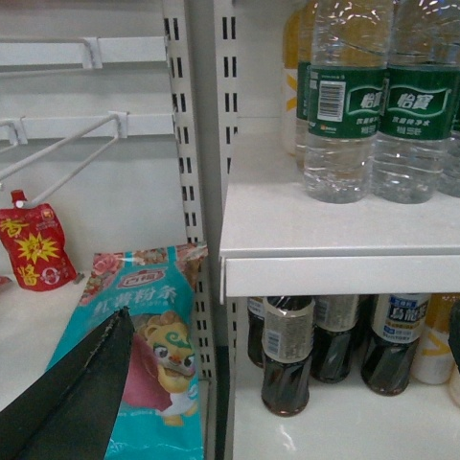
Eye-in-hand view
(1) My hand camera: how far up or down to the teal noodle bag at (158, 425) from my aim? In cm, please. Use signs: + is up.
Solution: -29.2
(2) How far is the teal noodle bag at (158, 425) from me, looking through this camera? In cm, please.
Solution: 39.0
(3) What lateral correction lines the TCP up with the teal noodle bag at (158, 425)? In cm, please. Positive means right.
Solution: -10.2
